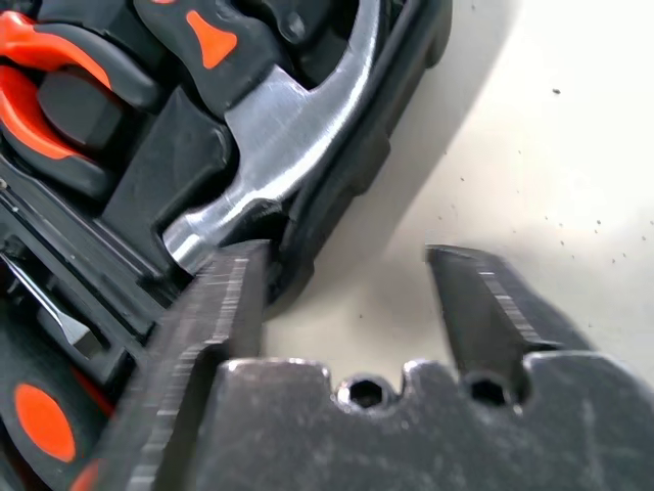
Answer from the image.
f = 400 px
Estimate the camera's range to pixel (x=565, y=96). Maybe 10.7 cm.
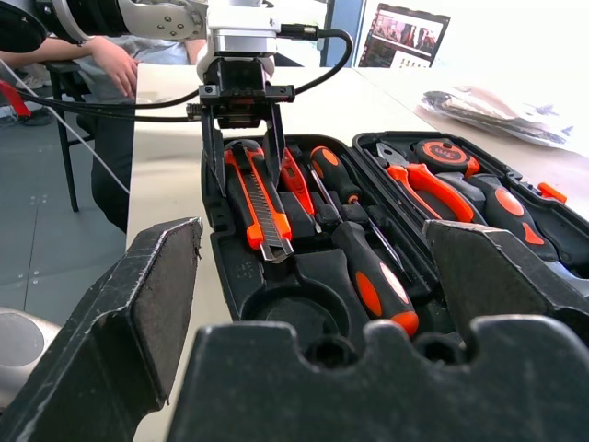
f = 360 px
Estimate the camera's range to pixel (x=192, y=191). Maybe 31.5 cm.
